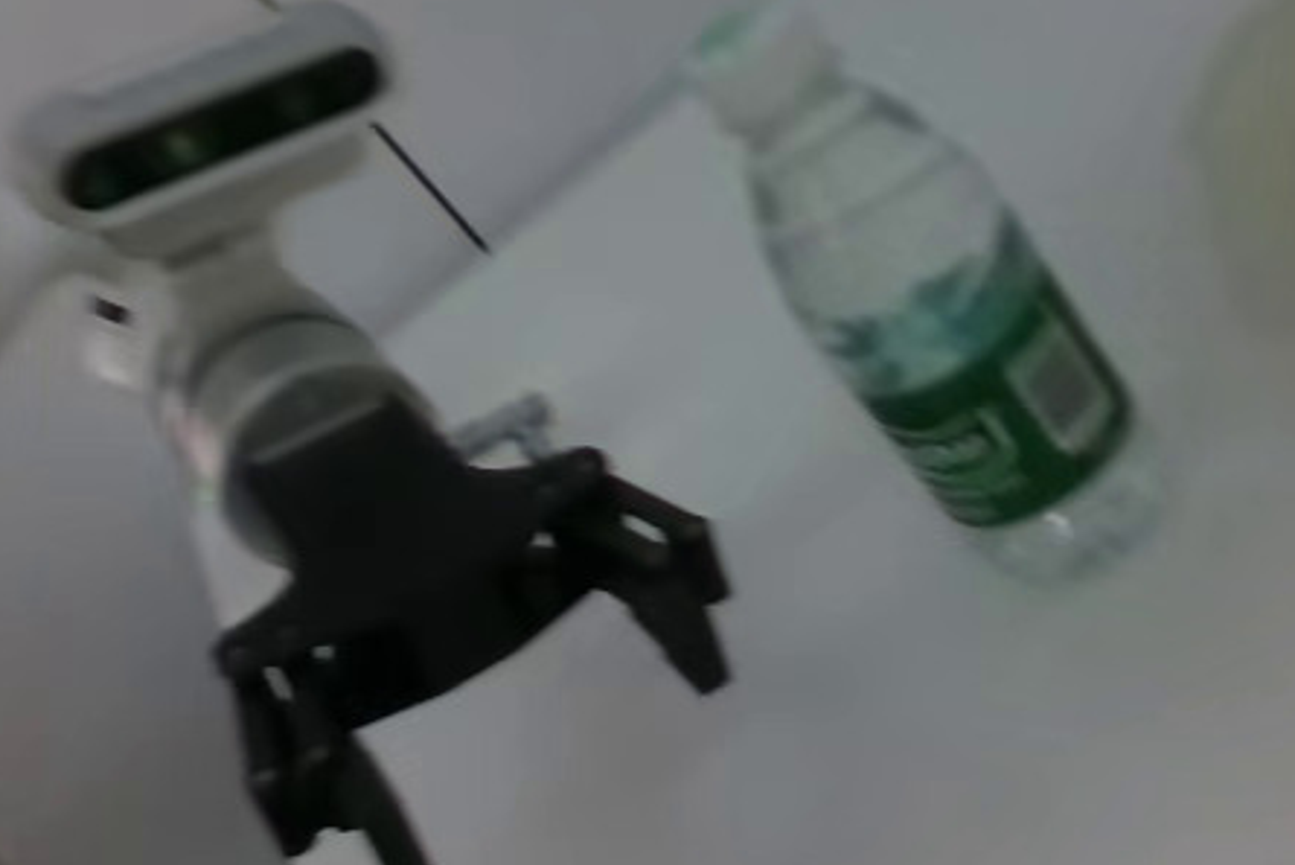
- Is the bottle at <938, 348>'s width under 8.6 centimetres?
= yes
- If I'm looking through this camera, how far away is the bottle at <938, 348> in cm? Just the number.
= 43.4
